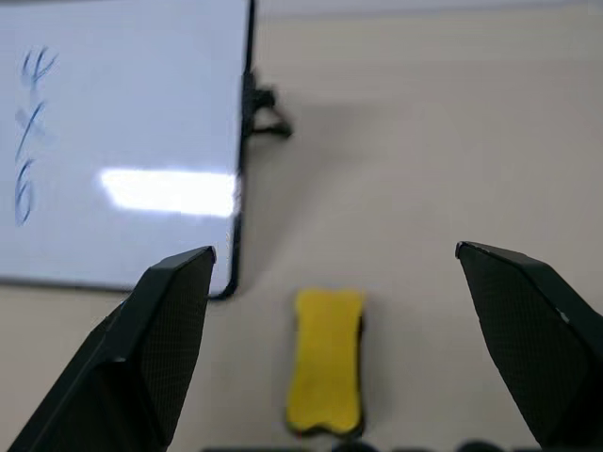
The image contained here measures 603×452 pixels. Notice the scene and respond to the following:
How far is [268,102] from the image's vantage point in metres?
0.26

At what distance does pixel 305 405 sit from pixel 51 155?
8.81 inches

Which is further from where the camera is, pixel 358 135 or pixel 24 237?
pixel 358 135

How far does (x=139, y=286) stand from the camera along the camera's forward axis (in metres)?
0.07

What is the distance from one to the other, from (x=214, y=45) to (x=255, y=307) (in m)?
0.17

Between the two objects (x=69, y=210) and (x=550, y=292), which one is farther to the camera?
(x=69, y=210)

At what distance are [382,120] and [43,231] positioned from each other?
0.27 m

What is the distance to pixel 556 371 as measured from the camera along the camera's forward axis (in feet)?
0.22

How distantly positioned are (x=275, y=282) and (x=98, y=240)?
11.6cm

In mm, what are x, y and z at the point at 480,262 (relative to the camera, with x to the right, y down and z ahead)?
(46, 9, 93)

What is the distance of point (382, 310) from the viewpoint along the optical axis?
0.22 meters

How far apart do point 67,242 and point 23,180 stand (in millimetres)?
54

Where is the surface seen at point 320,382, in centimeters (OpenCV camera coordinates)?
(1.2, 8.0, 18.9)

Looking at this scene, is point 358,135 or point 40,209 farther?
point 358,135

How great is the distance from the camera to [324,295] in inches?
8.49

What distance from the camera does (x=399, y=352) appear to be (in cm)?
19.8

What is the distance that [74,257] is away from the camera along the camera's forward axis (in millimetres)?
235

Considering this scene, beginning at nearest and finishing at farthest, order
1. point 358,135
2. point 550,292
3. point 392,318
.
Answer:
point 550,292 < point 392,318 < point 358,135

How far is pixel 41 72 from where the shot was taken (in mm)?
252

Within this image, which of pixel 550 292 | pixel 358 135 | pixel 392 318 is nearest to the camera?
pixel 550 292

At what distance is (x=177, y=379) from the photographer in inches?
2.94

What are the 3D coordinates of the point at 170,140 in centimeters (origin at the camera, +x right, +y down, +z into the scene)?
(-8.1, -5.4, 23.7)

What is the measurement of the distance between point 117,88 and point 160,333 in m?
0.23
